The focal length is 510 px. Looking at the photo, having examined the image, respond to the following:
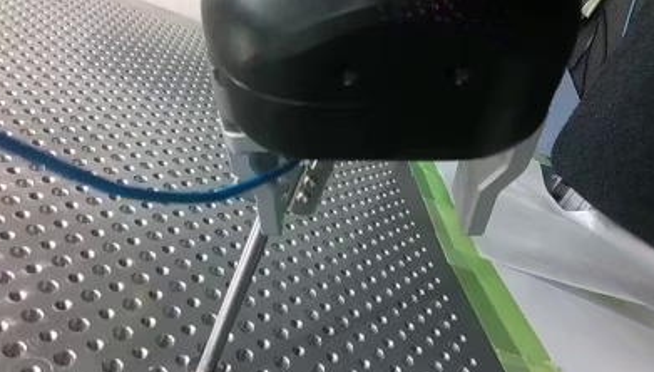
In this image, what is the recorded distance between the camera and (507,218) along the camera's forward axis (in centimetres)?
59.1

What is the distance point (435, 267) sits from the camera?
0.412 meters

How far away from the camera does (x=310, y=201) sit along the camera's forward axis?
19.0 cm

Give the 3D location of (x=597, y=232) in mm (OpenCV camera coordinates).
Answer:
(391, 67, 730)

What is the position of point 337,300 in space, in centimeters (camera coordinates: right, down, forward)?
(0.7, 7.5, 32.9)

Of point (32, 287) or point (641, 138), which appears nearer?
point (32, 287)

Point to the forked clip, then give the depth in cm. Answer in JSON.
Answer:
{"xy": [301, 188], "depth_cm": 18.7}

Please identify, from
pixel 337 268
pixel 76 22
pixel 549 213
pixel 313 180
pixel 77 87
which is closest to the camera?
pixel 313 180

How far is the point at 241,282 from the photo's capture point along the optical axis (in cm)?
20.7

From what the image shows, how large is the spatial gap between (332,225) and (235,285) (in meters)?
0.202

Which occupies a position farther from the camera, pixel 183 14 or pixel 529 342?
pixel 183 14

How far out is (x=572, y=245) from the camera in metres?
0.602

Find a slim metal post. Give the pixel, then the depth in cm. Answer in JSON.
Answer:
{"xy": [228, 305], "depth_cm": 21.3}

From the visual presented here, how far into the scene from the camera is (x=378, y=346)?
30.5cm

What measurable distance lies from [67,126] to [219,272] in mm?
175

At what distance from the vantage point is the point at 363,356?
0.293m

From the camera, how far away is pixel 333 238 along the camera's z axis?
15.34 inches

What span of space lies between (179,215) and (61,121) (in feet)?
0.424

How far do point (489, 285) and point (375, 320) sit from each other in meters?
0.143
